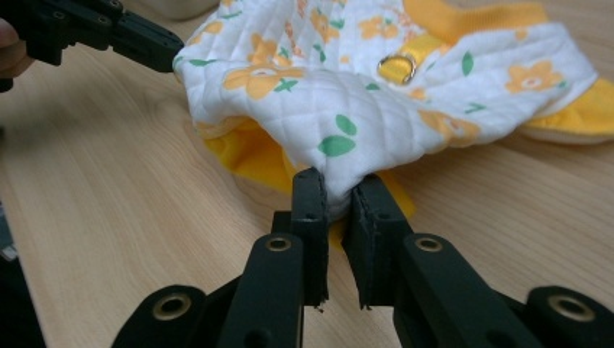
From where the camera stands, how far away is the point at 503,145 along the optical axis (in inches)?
6.88

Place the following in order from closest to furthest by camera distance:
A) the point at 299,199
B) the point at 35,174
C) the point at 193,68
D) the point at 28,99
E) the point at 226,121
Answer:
the point at 299,199, the point at 226,121, the point at 193,68, the point at 35,174, the point at 28,99

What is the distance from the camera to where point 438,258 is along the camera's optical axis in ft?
0.213

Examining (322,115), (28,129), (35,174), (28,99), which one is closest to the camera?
(322,115)

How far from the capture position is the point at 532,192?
156 millimetres

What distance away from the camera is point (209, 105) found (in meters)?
0.150

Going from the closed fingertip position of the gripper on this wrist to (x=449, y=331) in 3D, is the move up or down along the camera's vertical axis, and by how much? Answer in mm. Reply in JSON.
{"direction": "down", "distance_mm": 18}

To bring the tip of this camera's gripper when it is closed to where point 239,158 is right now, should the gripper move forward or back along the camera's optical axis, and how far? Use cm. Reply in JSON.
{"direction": "forward", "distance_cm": 5.7}

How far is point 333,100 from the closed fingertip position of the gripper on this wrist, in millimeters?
33

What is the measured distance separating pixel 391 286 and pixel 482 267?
0.280ft

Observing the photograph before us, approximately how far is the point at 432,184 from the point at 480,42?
9.7 cm

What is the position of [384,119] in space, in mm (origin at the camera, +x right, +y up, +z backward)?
(29, 20, -117)

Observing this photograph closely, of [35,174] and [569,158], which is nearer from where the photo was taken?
[569,158]

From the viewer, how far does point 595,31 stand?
216mm

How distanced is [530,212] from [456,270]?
118mm

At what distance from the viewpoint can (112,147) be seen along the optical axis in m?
0.232

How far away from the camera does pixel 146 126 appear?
0.239 metres

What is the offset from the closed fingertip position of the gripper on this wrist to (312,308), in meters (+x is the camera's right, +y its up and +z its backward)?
(-0.006, -0.054, -0.028)

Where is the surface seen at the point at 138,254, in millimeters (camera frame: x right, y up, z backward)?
(-93, -45, -173)

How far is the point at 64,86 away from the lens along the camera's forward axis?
296 mm

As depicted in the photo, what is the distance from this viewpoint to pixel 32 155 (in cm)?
24.1

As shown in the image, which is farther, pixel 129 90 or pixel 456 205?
pixel 129 90

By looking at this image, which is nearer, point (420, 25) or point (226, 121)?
point (226, 121)

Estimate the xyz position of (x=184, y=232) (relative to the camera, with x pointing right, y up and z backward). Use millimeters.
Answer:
(-68, -33, -176)

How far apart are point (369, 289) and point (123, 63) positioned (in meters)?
0.327

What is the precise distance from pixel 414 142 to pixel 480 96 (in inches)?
3.52
